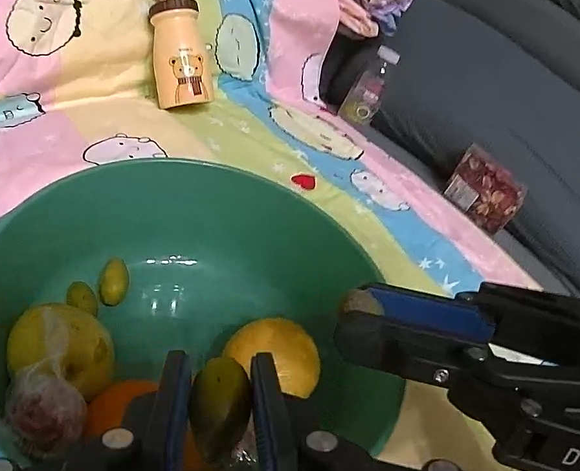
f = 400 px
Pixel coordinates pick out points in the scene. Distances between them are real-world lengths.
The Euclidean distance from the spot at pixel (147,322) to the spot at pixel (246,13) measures 20.6 in.
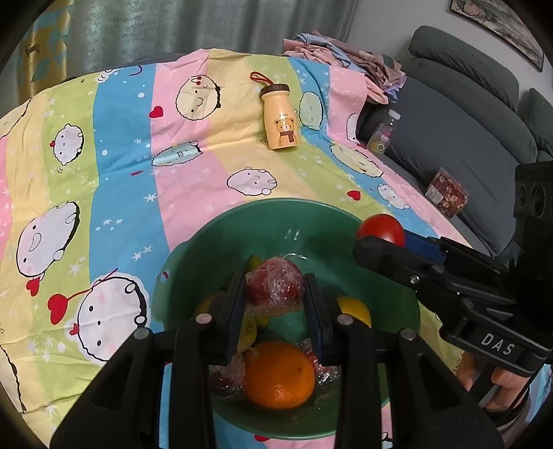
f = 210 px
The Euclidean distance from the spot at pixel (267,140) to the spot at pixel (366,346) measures 18.3 in.
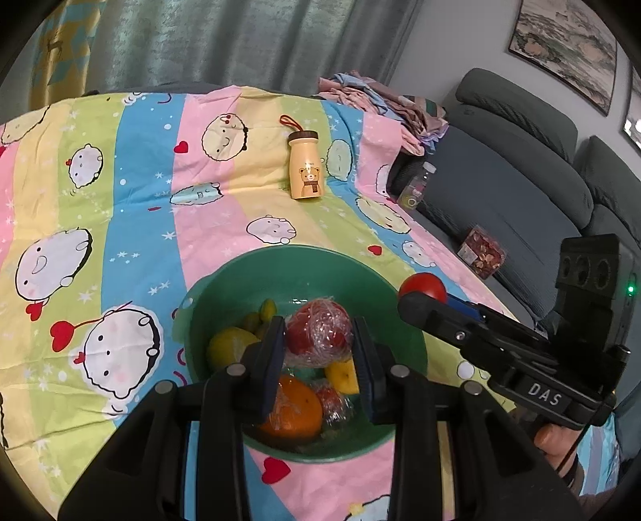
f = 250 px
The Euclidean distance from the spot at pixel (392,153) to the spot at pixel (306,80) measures 23.4 in.
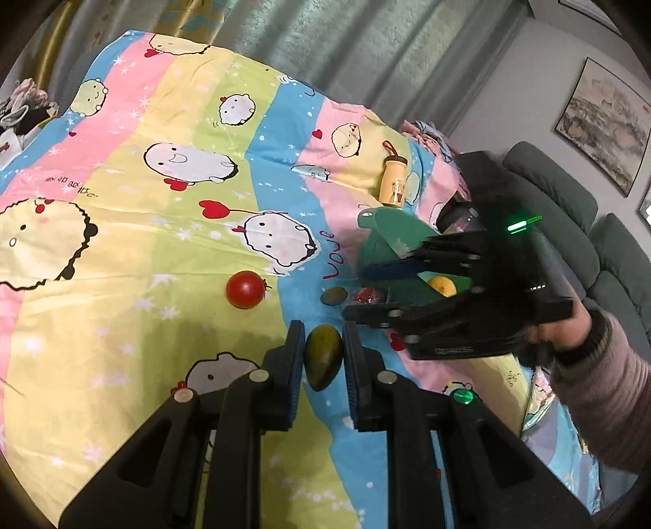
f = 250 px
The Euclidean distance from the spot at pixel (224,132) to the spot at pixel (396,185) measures 17.4 in.
